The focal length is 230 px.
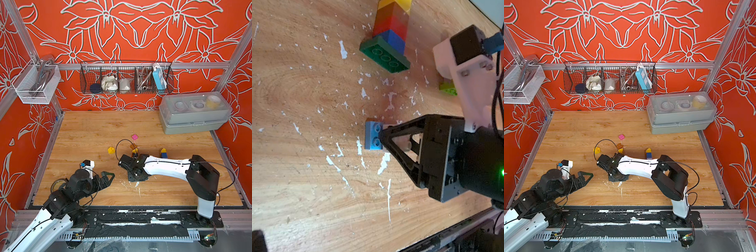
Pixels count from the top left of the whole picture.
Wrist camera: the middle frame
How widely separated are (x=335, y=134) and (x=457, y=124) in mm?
124

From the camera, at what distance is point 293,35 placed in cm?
21.4

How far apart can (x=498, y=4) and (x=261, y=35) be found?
56.0 centimetres

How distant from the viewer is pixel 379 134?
0.938 feet

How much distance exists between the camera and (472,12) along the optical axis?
0.547m

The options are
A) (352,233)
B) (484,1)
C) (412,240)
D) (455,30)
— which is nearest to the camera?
(352,233)

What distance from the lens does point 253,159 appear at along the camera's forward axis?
0.188 metres

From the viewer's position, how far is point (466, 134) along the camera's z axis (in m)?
0.218

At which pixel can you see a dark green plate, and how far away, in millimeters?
[383,55], 279 millimeters

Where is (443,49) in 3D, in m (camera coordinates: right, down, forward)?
(0.070, -0.076, 0.239)

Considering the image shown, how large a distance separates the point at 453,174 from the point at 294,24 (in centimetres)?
20.0

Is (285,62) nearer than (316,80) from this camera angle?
Yes

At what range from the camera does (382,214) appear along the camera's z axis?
297 millimetres

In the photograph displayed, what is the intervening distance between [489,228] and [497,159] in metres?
0.428

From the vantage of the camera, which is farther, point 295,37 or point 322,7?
point 322,7

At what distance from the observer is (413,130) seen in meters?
0.245

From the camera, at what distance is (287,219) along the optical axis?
8.18 inches

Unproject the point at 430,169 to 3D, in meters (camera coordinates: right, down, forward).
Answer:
(0.048, 0.036, 0.211)
